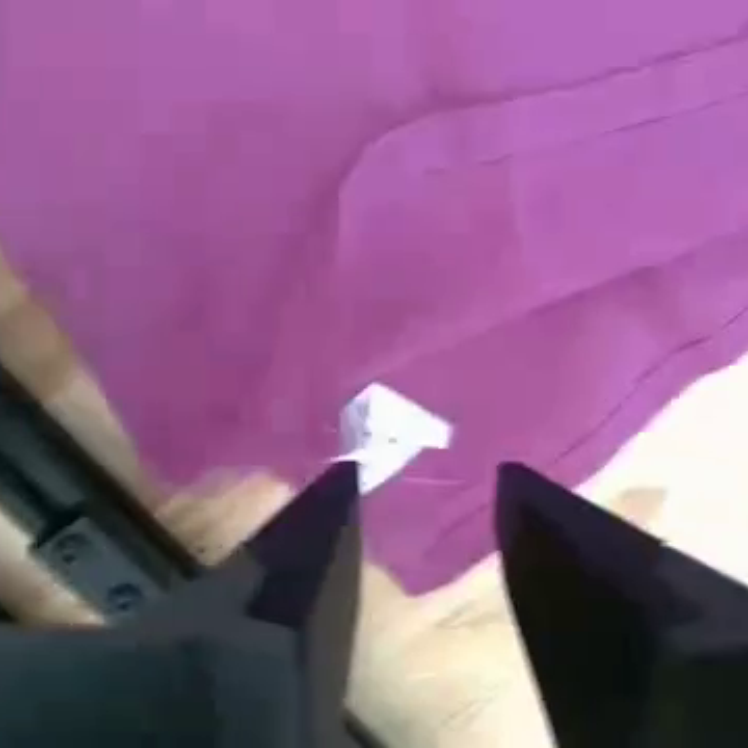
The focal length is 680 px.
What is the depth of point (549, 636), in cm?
8.4
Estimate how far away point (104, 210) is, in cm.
17.6
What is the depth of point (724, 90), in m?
0.184
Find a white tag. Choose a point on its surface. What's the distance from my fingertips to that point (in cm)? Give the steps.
Where the fingertips would meet: at (439, 498), depth: about 11.0 cm
White tag: at (389, 424), depth: about 20.2 cm
Forward = object depth - fingertip depth = 20.2 - 11.0 = 9.2 cm
Right of the fingertips: about -0.6 cm
Down from the fingertips: about -0.6 cm
Distance = sqrt(forward^2 + right^2 + down^2) = sqrt(9.2^2 + (-0.6)^2 + (-0.6)^2) = 9.2 cm
